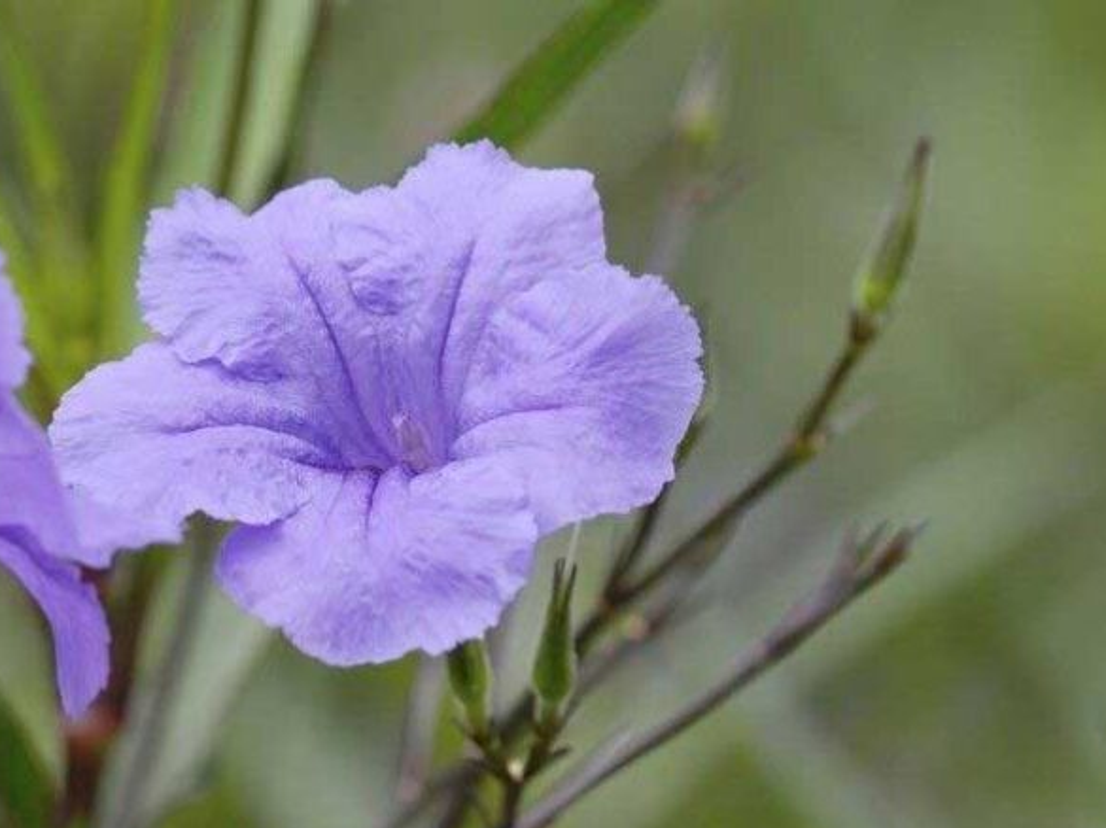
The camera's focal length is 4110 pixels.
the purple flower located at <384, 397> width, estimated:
0.05 m
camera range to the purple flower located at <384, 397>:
0.30 m
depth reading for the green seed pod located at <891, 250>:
0.33 m
